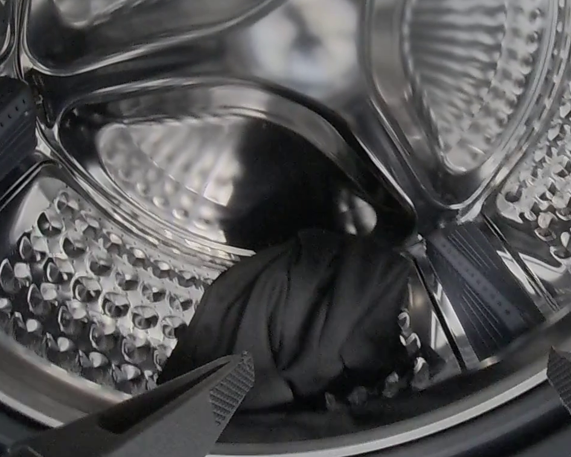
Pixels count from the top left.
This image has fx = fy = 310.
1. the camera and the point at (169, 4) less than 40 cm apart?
Yes.
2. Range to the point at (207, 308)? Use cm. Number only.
25.1
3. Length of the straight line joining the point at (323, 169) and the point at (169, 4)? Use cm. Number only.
17.9
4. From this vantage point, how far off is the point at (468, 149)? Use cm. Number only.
26.8
